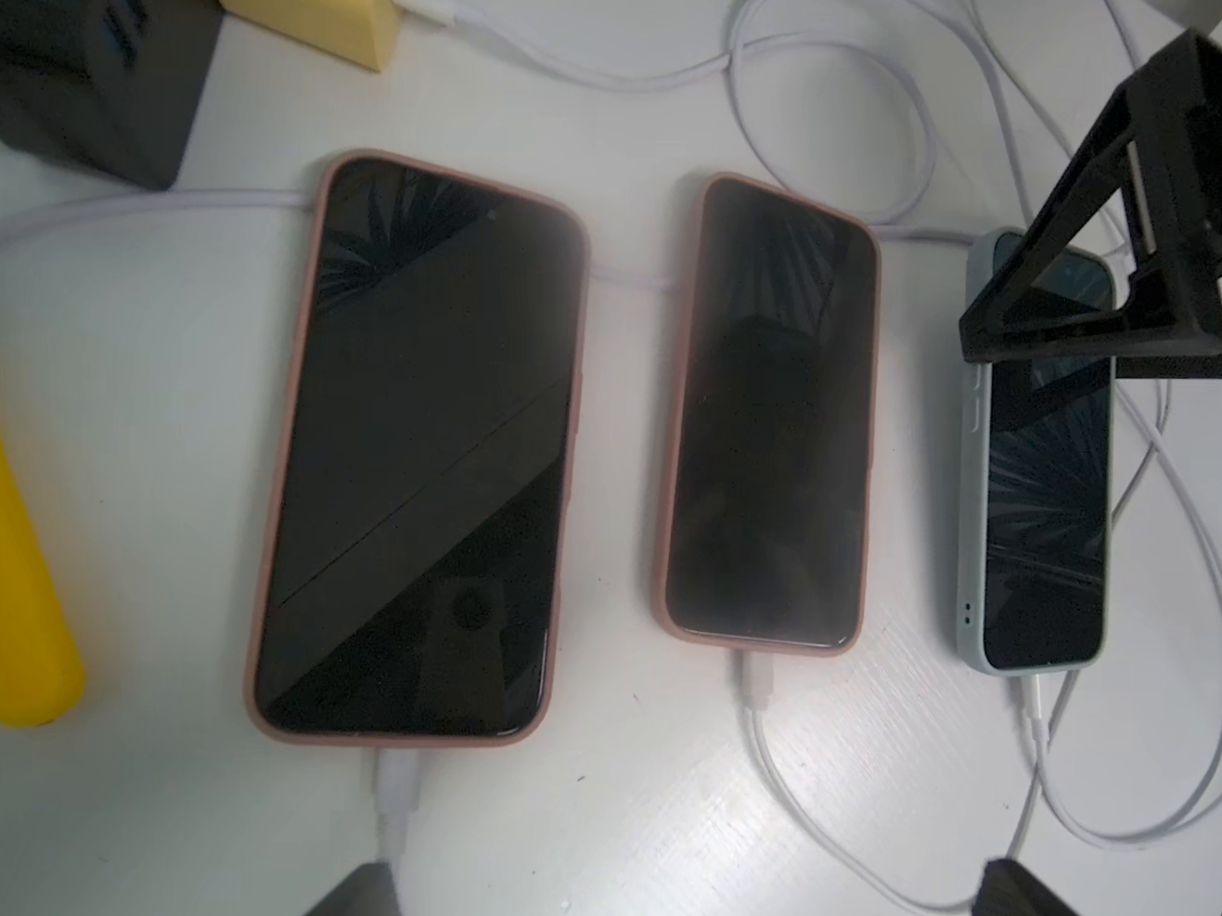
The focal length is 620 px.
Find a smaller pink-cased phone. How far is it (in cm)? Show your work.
Pixel: (763, 525)
Edge pixels: (755, 649), (785, 193)
Span in pixels = sqrt((785 - 755)^2 + (649 - 193)^2) = 457 px
Real span ≈ 14.9 cm
Depth = focal length * real span / span in pixels = 620 * 14.9 / 457 = 20.2 cm
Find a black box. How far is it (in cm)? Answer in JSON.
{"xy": [76, 61], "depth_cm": 12.7}
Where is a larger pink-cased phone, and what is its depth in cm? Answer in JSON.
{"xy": [361, 154], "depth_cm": 17.1}
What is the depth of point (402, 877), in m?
0.16
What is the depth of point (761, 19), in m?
0.24
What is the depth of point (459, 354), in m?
0.17
